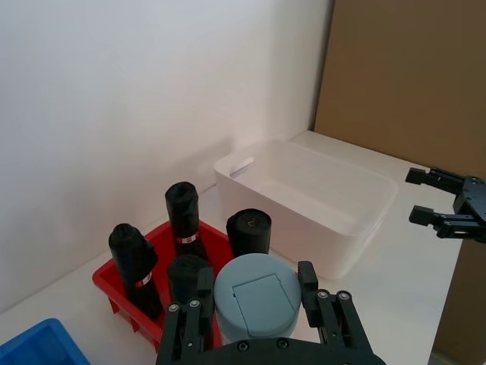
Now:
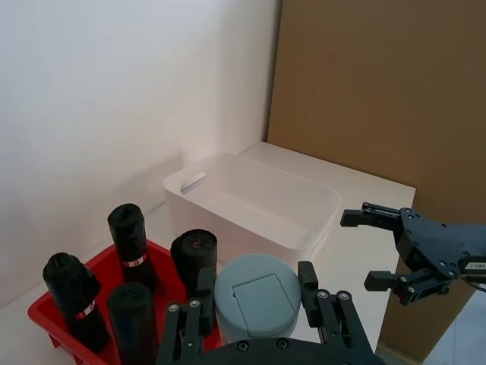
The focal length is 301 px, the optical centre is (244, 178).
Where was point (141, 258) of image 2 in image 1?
[194, 236]
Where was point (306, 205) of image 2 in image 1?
[357, 194]
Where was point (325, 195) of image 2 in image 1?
[379, 184]
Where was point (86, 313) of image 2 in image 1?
[144, 283]
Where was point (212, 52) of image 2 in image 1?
[264, 36]
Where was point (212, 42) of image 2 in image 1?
[265, 26]
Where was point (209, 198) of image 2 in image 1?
[257, 184]
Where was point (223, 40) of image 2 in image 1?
[276, 24]
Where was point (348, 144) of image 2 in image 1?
[403, 133]
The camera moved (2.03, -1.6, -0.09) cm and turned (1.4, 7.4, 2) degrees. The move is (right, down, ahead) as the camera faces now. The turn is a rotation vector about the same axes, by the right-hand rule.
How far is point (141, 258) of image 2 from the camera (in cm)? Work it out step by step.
In image 1: (194, 236)
Lens distortion: small
With the camera's turn undone = (194, 236) rotated by (-1.4, -7.4, -2) degrees = (155, 248)
Parallax in x = 155 − 141 = 14 px
Pixels from centre = 155 − 244 = -89 px
Depth = (focal length × move right − pixels from centre × move ahead) ÷ parallax = (301 × 2.03 − (-89) × (-0.09)) ÷ 14 = (611.03 − 8.01) ÷ 14 = 603.02 ÷ 14 = 43.1 cm
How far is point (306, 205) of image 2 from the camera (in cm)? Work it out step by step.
In image 1: (357, 194)
Lens distortion: small
With the camera's turn undone = (357, 194) rotated by (-1.4, -7.4, -2) degrees = (315, 197)
Parallax in x = 315 − 306 = 9 px, too small to triangulate
Depth ≈ 61.8 cm
